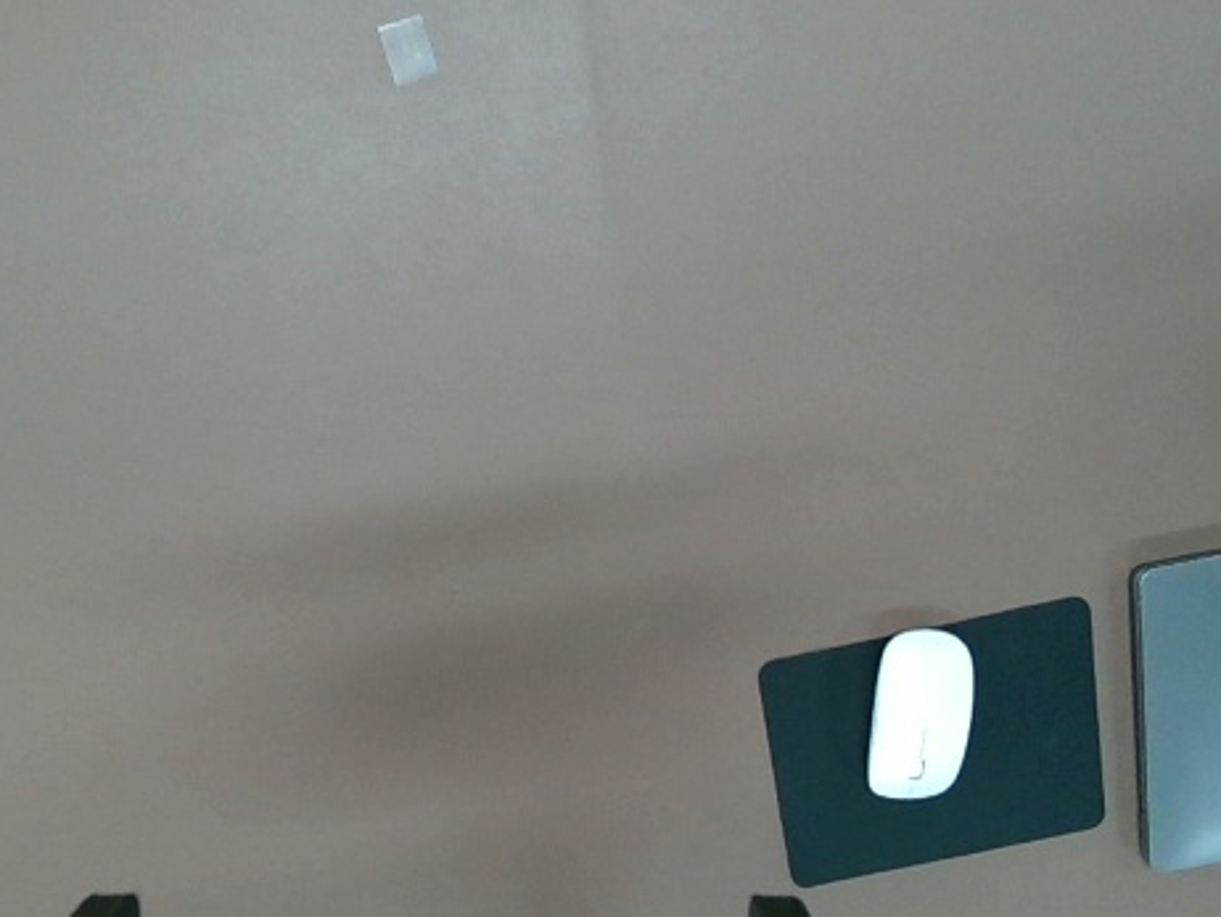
Which direction, left or right, would you tug the white mouse to get it nearer the middle of the image?

left

Suppose the image were accidentally flipped left-to-right. On which side of centre would the white mouse then be, right or left?

left

